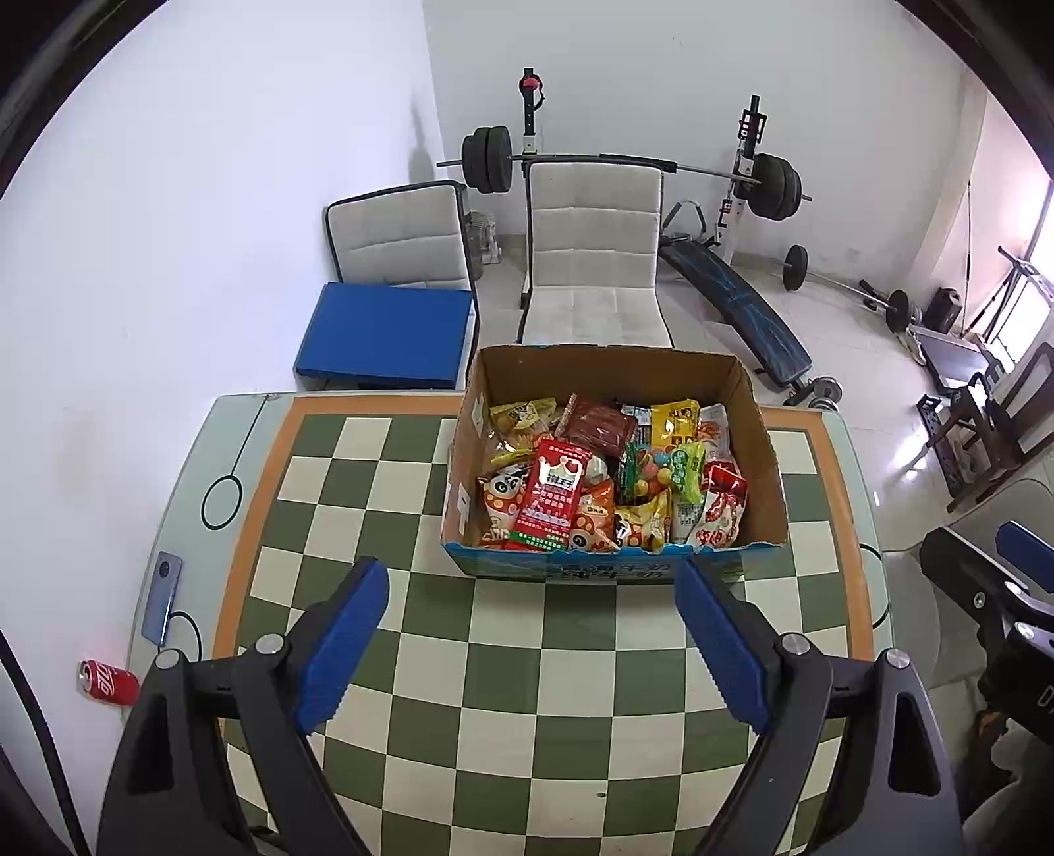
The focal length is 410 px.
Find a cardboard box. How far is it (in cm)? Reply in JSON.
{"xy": [506, 373], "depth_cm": 51.5}
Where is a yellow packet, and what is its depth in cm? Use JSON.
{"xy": [675, 420], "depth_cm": 49.8}
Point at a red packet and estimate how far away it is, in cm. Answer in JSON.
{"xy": [558, 473], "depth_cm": 44.7}
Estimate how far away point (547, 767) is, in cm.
32.7
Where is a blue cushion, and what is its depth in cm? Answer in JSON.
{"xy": [393, 337], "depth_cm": 98.9}
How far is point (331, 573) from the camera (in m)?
0.453
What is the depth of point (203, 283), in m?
0.556
